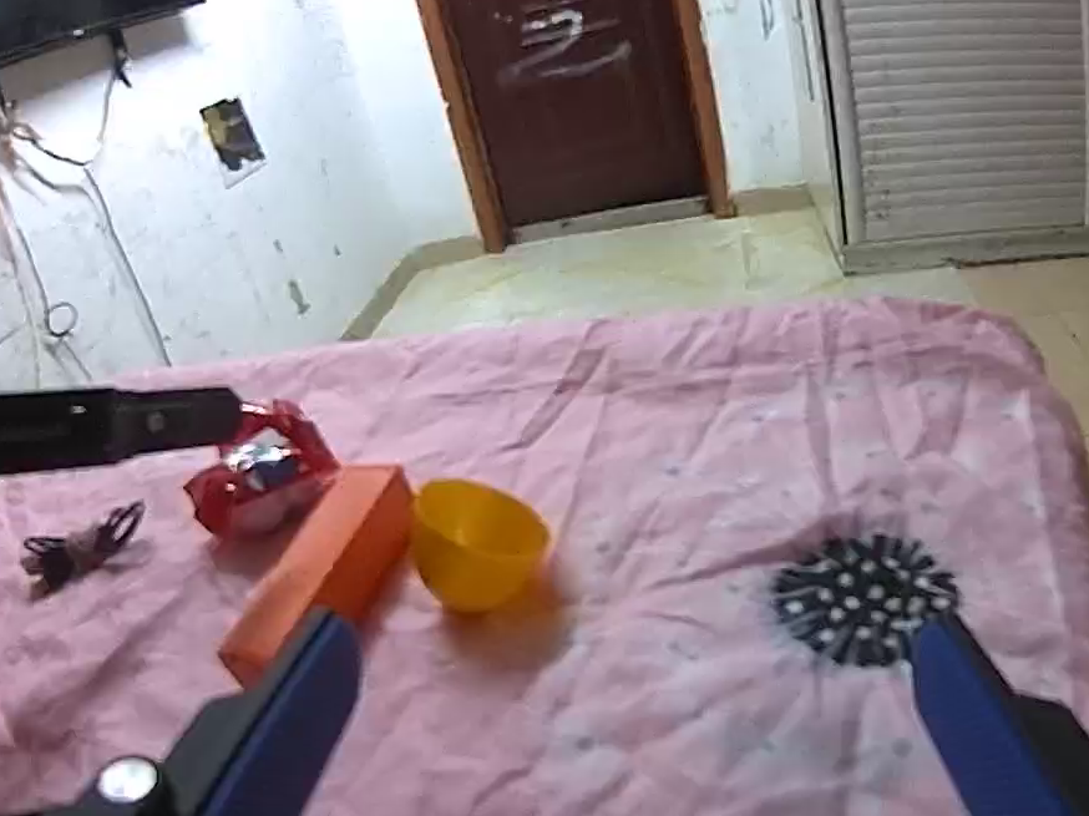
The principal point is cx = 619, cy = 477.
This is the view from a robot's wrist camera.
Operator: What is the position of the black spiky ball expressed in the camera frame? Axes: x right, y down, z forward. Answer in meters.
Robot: 0.063, 0.046, 0.199
